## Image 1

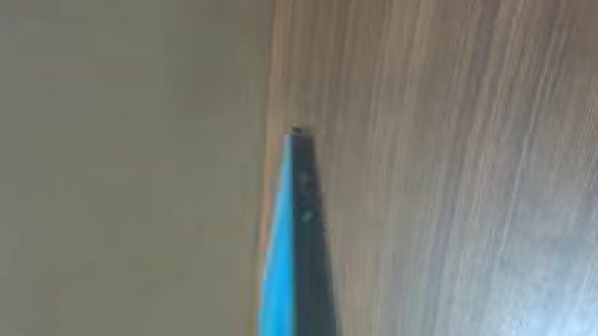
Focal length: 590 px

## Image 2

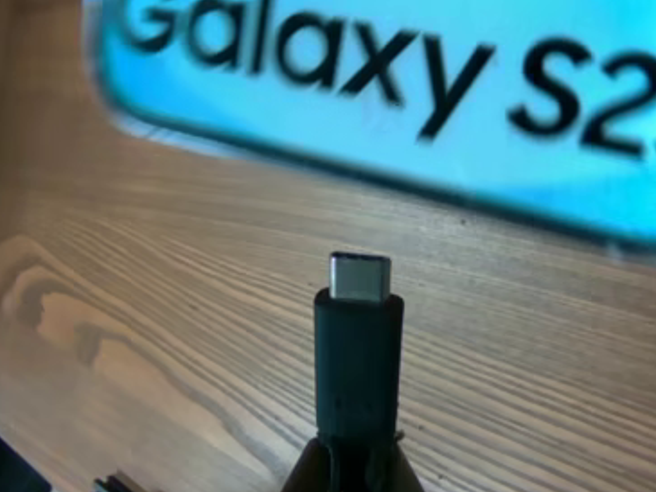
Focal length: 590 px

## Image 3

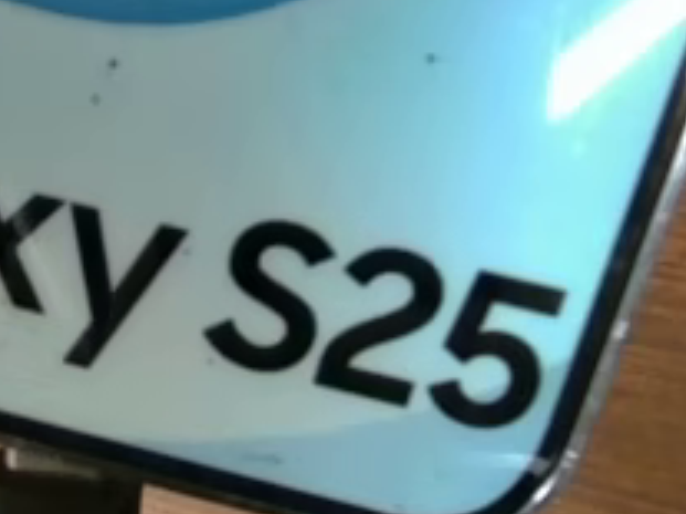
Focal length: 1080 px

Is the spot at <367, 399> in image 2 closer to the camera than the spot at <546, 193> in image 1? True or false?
True.
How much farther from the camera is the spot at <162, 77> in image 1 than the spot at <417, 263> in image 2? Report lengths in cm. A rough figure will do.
16
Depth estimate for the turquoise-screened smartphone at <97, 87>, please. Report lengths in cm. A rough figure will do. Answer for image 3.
6
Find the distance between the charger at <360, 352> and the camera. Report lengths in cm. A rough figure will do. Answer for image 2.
8
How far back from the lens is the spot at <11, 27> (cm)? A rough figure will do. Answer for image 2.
78
